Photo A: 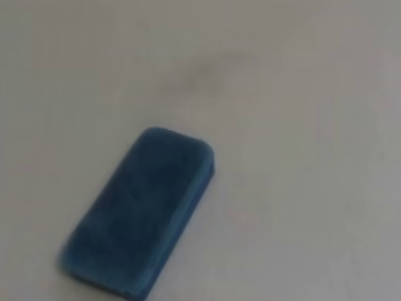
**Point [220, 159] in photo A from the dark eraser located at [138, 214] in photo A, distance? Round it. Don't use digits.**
Seven centimetres

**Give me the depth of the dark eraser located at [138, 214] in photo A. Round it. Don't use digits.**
Forty-one centimetres

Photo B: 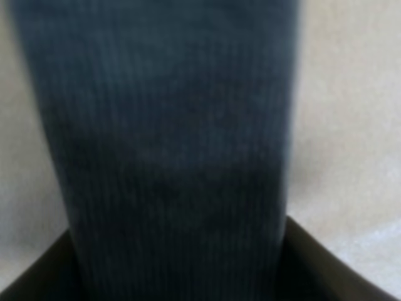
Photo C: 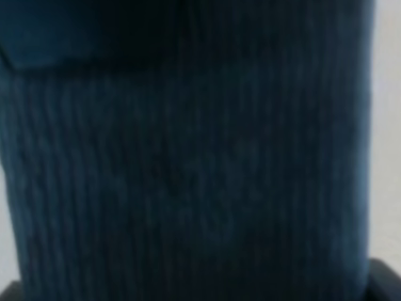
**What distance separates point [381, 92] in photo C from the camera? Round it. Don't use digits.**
Thirty-eight centimetres

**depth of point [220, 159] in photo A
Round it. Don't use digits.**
Forty-four centimetres

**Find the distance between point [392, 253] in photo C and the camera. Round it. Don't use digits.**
Thirty-seven centimetres

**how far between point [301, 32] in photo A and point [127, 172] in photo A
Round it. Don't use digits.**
Eighteen centimetres

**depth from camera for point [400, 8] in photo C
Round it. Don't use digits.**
Thirty-nine centimetres

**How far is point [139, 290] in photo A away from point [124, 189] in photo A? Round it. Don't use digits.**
Seven centimetres

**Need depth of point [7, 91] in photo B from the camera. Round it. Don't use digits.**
Ten centimetres

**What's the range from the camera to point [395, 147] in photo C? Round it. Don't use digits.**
Thirty-eight centimetres

